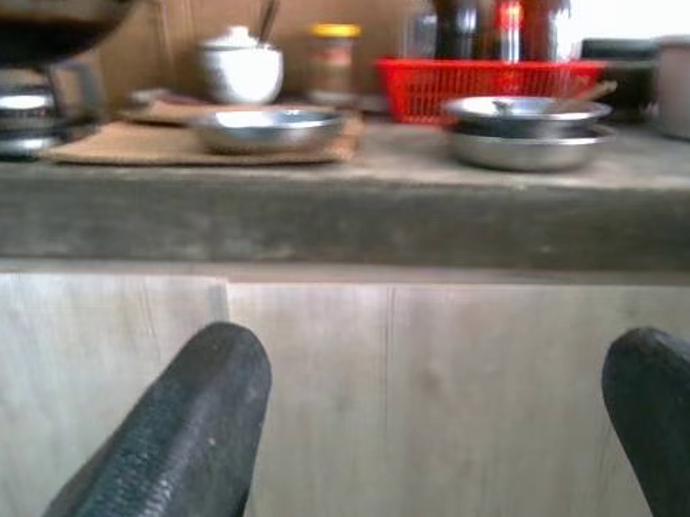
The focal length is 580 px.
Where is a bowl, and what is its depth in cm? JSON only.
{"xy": [296, 127], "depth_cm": 51.5}
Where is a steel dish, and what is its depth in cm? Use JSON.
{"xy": [490, 116], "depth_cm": 53.1}
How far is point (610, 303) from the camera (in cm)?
54.1
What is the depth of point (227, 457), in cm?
7.5
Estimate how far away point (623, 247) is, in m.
0.52
